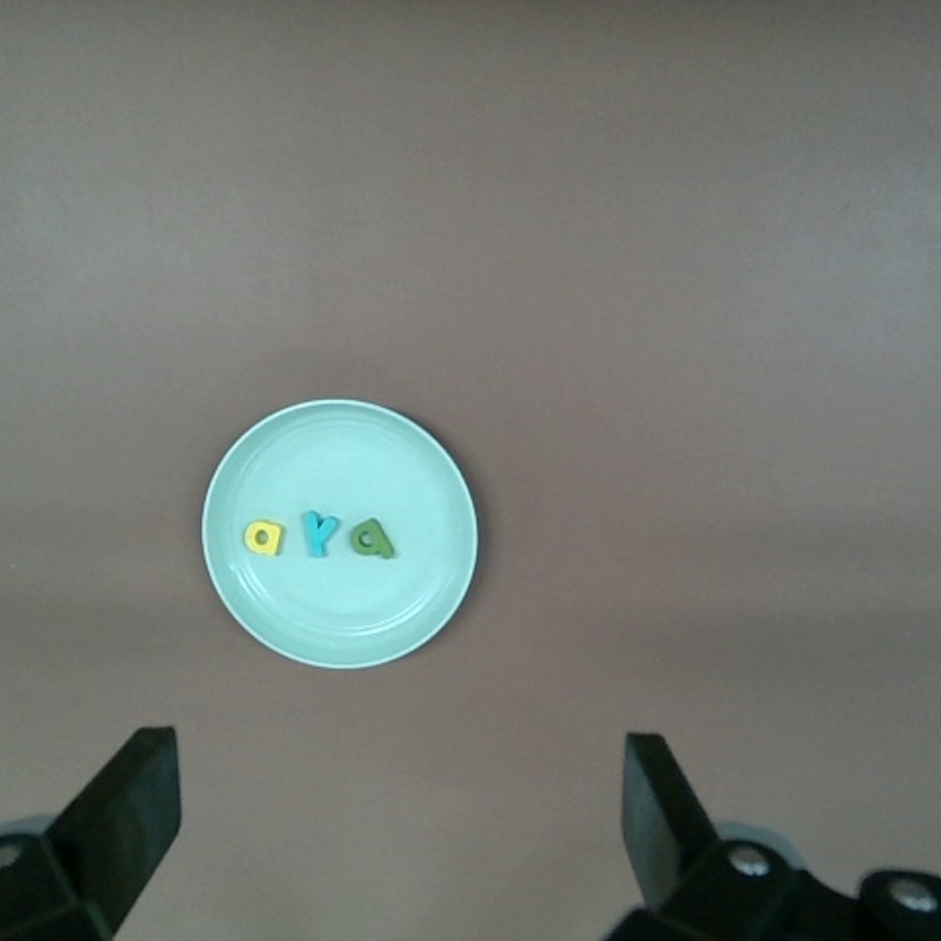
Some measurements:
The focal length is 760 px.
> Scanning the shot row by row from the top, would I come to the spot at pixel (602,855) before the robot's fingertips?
no
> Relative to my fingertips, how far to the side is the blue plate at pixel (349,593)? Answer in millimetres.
66 to the left
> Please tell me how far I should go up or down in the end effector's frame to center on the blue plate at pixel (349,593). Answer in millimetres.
77 down
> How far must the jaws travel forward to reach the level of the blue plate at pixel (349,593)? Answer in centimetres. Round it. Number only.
40
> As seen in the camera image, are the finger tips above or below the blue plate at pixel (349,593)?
below
